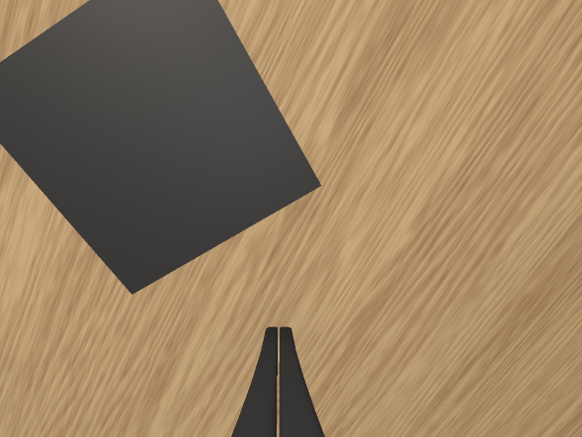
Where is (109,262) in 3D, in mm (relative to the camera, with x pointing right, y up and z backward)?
(-66, -16, -125)

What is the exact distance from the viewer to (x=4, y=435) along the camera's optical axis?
152 mm

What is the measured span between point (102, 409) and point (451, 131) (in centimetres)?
18.4

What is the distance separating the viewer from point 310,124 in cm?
11.8

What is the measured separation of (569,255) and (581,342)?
48mm

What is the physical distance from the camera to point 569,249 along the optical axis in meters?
0.140

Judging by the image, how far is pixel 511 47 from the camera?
0.375ft

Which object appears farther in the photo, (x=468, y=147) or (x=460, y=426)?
(x=460, y=426)

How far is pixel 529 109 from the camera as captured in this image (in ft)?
0.397

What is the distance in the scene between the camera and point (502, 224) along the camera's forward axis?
135mm

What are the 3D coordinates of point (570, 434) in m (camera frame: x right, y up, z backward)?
(0.145, -0.112, -0.175)

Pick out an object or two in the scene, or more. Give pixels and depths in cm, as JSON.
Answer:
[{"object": "tile", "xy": [146, 128], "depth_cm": 11.2}]

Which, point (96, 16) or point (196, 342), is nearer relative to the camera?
point (96, 16)

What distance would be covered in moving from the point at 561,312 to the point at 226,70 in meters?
0.171

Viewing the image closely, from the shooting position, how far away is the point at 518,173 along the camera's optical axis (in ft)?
0.421

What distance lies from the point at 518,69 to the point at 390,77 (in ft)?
0.145

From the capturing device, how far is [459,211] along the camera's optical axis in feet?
0.432
